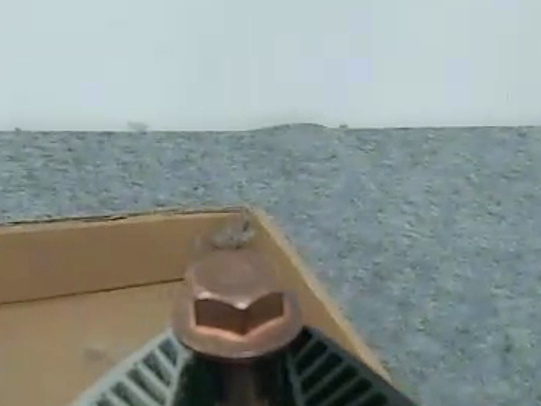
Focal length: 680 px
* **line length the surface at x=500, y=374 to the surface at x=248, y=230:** 0.168 m
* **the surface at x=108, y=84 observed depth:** 0.498 m
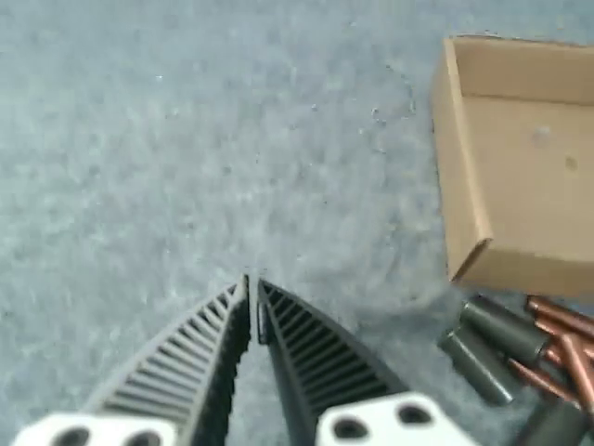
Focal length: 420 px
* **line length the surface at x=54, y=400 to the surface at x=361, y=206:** 0.176 m
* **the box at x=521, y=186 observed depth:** 0.249 m
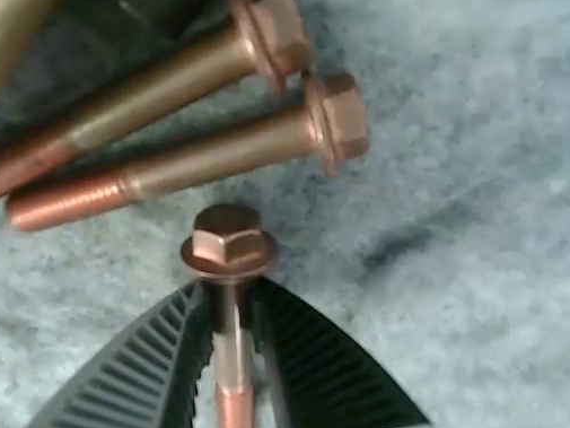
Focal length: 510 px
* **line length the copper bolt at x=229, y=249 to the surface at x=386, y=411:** 0.046 m
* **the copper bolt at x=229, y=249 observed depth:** 0.109 m
